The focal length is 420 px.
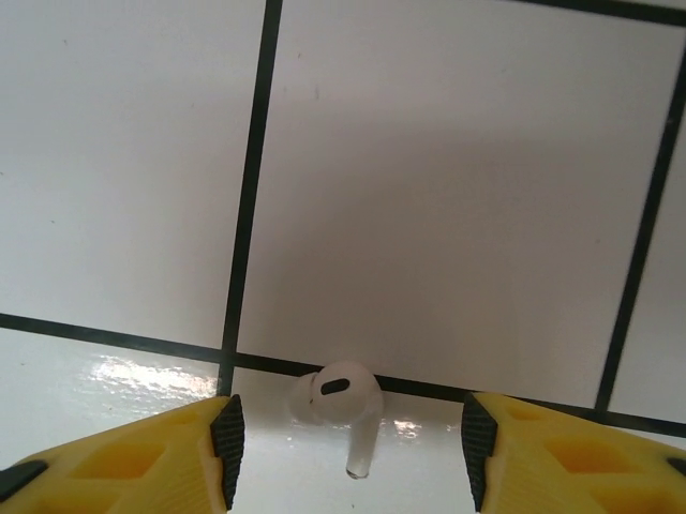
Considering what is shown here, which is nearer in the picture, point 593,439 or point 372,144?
point 593,439

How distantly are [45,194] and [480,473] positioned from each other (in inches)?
4.78

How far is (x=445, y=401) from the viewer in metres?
0.11

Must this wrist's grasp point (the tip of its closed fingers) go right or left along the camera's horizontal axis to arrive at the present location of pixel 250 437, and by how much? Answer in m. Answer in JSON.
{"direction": "left", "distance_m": 0.027}

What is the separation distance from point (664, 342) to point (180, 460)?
0.385 ft

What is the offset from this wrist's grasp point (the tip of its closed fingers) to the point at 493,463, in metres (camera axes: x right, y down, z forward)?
(0.025, 0.002, -0.018)

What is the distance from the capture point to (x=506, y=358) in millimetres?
110

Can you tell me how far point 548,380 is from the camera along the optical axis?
0.363 feet

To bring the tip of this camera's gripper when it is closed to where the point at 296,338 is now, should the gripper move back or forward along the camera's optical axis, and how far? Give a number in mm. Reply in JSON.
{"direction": "forward", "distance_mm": 18}

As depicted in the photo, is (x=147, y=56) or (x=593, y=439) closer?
(x=593, y=439)

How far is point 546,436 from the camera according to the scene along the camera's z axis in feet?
0.23

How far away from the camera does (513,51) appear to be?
0.10 m

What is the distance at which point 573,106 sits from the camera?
0.10 metres

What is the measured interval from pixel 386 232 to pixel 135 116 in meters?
0.07

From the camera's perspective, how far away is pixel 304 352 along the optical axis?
0.11 meters

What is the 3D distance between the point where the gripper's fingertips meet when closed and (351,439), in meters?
0.03

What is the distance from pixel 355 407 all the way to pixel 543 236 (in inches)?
2.50

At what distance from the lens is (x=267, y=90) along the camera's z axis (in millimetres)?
103

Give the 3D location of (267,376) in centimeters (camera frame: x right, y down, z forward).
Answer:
(-2.0, 3.1, 11.2)

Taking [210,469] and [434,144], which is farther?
[434,144]

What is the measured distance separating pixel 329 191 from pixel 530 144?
0.05 m

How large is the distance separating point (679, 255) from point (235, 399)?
0.373 feet

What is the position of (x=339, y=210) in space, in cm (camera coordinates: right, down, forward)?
(-0.1, -1.3, 10.6)

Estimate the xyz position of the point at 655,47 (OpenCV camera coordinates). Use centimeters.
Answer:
(7.4, -5.1, 10.0)

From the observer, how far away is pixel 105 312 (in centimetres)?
11.1
